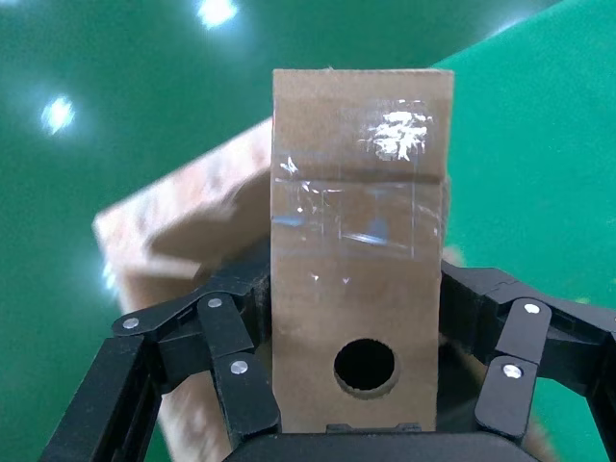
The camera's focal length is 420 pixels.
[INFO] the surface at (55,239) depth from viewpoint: 681 mm.
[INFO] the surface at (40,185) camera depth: 696 mm.
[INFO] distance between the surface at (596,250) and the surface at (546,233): 62 mm.
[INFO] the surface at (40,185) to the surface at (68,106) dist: 137 mm.
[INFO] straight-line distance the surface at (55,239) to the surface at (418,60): 620 mm.
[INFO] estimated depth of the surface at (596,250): 511 mm.
